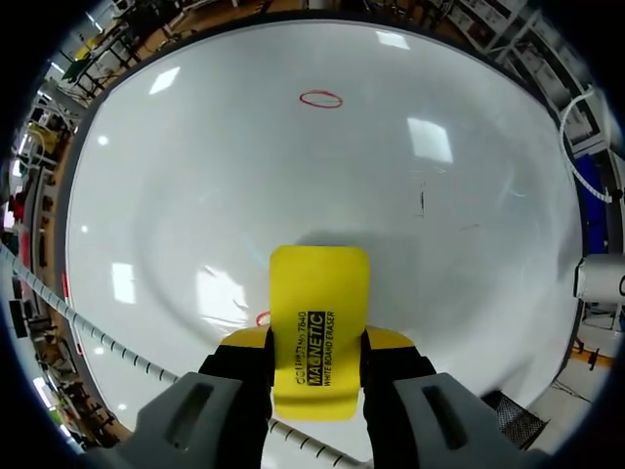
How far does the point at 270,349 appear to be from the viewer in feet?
0.270

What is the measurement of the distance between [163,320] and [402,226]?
192mm

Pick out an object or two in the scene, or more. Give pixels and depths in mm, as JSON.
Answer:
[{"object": "small red trace", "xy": [262, 319], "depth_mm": 121}, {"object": "eraser", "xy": [319, 323], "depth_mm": 89}]

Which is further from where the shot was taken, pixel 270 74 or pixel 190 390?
pixel 270 74

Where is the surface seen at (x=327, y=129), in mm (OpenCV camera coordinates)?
(7, -76, 129)

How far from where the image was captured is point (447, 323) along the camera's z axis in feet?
0.396

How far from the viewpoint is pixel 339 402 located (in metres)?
0.083

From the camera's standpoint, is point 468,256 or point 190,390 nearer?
point 190,390

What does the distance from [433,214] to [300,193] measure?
0.091 m

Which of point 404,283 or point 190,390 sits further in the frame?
point 404,283

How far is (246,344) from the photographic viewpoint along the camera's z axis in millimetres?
77

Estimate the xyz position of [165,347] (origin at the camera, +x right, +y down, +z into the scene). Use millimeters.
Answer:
(-126, 90, 118)

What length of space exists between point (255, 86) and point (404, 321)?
21.5cm

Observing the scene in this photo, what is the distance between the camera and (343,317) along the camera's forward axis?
9.0 centimetres

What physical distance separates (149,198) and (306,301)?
151 millimetres

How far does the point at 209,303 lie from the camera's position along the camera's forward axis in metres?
0.122

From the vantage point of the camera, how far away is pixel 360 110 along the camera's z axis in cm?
13.1

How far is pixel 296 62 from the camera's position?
0.442 ft
